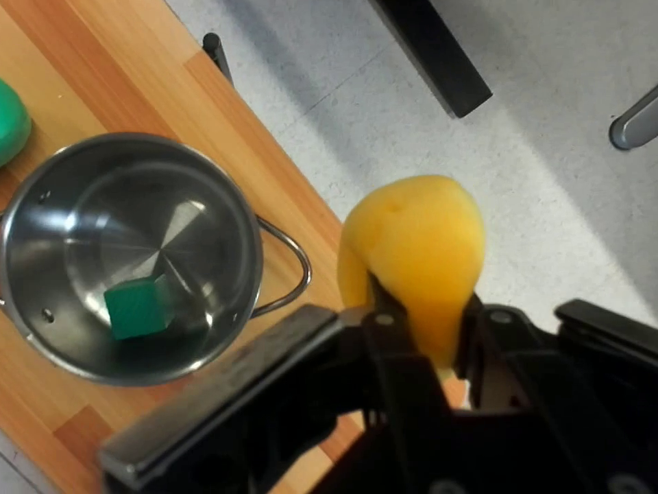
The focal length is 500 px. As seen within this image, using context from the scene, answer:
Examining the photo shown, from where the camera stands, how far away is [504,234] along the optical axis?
37.57 inches

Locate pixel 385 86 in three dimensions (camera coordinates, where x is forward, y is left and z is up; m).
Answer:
(0.897, -0.101, 0.287)

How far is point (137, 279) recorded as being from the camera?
1.025 ft

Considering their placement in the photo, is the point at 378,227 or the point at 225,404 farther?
the point at 378,227

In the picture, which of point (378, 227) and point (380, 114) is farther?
point (380, 114)

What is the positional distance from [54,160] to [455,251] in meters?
0.209

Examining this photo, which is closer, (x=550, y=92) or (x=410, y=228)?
(x=410, y=228)

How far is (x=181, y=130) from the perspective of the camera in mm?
317

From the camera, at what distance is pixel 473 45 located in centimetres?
91.4

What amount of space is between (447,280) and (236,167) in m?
0.213

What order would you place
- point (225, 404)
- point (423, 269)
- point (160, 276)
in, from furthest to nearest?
point (160, 276) > point (423, 269) > point (225, 404)

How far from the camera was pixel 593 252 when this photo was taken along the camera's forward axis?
0.981 m

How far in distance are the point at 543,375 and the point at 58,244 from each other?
0.275 meters

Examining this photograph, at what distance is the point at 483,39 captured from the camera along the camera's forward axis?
915 millimetres

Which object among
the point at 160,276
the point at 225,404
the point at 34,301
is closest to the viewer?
the point at 225,404

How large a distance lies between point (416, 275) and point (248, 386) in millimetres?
62

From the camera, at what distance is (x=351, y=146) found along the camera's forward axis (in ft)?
2.952

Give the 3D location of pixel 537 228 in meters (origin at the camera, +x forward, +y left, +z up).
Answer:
(0.961, -0.403, 0.036)

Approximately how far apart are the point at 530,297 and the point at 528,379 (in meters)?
0.950

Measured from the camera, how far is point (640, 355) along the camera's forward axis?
109mm

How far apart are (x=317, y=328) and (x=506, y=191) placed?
90.2 centimetres

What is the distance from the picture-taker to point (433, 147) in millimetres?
917

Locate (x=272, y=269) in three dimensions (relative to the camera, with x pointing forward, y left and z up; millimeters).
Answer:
(337, 38, -15)
